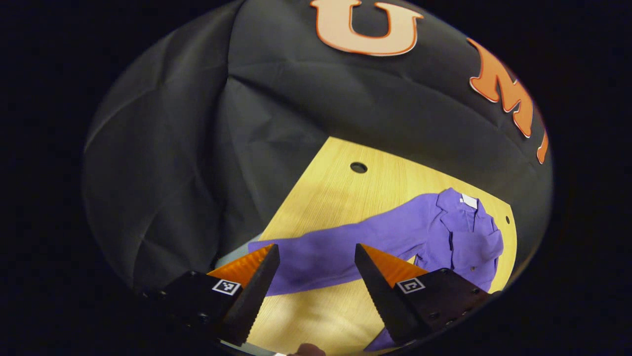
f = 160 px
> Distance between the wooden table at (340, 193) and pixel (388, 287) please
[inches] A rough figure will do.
13in
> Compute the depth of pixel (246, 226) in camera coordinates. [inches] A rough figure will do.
36in
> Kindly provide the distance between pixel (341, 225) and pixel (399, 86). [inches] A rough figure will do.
18in
